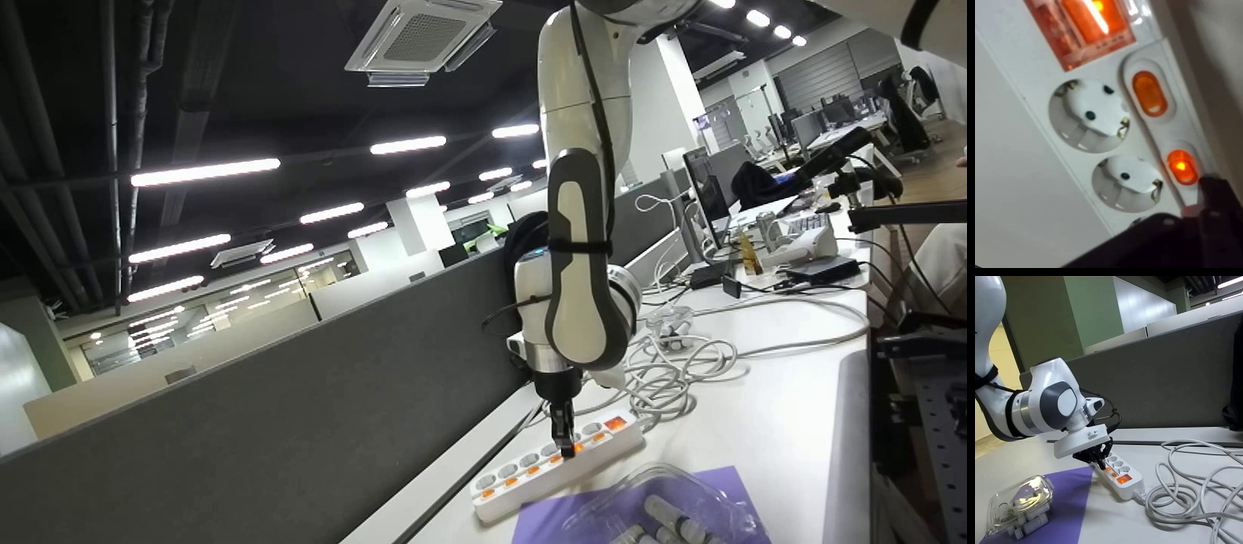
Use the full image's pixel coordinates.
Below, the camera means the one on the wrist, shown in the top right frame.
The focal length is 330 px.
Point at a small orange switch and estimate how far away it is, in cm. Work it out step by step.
Position in the image: (1183, 167)
Opposite edges: (1171, 172), (1195, 163)
Span in pixels = √((1195 − 1171)² + (172 − 163)²) = 26 px
Physical span ≈ 1.3 cm
Distance = focal length × physical span ÷ span in pixels = 330 × 1.3 ÷ 26 = 16.5 cm
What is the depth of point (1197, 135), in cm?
15.9
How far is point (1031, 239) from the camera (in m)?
0.274
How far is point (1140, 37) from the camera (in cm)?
13.6
